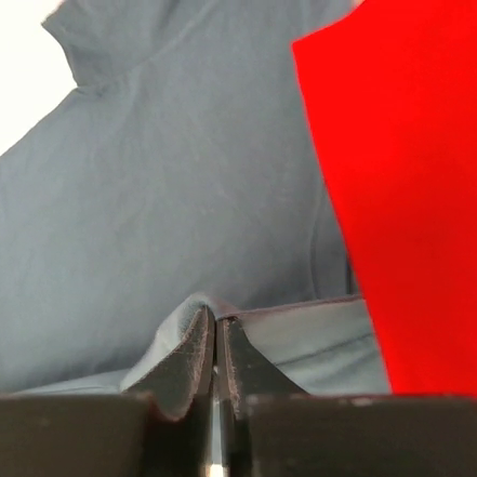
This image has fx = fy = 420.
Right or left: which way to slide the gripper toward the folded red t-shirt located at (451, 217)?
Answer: Right
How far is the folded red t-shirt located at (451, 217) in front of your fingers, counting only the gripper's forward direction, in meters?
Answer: 0.019 meters
